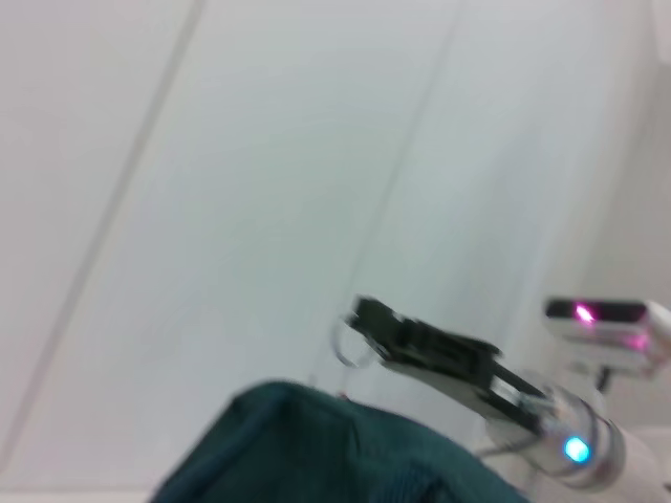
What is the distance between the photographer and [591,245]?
1.556 metres

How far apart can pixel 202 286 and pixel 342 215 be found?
205mm

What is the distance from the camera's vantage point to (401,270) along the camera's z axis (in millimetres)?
876

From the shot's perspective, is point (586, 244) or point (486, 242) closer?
point (486, 242)

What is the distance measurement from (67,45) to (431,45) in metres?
0.461

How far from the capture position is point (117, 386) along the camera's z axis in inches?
21.78

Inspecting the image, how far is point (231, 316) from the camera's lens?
0.638m

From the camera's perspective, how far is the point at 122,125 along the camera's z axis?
1.572 ft

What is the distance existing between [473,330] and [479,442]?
307 mm

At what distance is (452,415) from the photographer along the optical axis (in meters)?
1.171

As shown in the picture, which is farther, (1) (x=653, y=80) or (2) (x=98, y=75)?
(1) (x=653, y=80)

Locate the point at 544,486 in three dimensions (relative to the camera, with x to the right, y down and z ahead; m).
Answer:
(0.494, 0.533, 1.479)

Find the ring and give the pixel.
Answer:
[351,344]

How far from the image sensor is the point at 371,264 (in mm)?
813

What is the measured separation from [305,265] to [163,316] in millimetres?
188

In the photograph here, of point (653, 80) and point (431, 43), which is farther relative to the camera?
point (653, 80)

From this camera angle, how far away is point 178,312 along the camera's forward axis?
0.583m

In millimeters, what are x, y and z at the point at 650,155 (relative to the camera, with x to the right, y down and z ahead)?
(802, -248, 1610)
